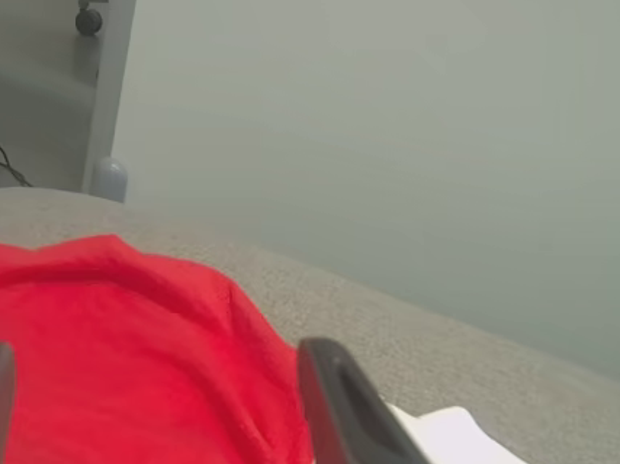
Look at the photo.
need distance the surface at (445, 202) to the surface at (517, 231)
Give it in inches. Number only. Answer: 2.6
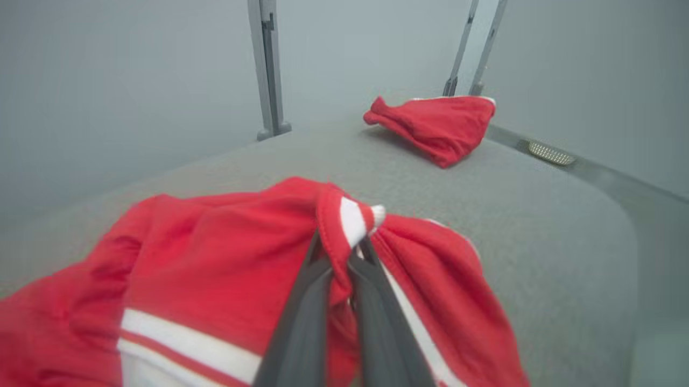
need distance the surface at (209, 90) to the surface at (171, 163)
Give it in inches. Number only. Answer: 7.1
